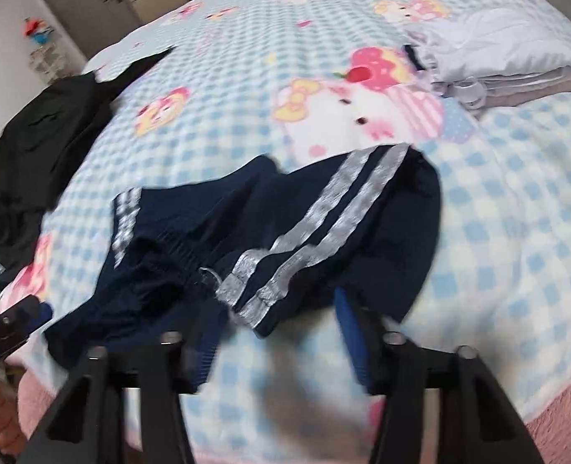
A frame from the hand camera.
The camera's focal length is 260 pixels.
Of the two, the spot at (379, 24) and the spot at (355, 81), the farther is the spot at (379, 24).
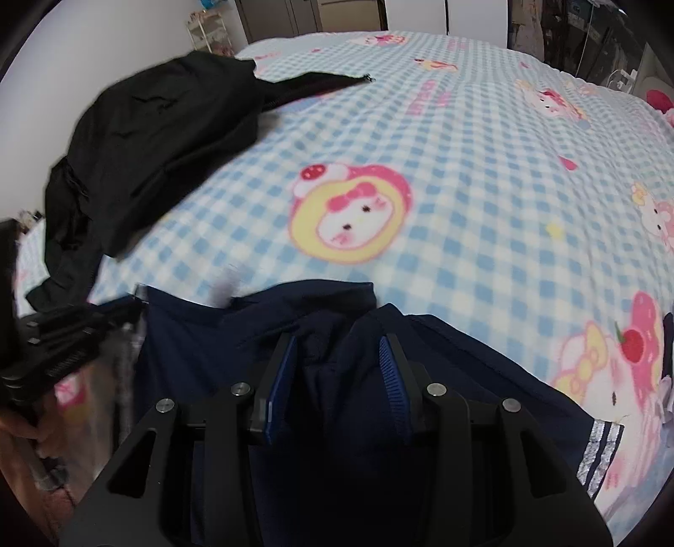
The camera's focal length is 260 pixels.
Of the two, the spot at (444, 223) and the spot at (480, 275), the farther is the spot at (444, 223).
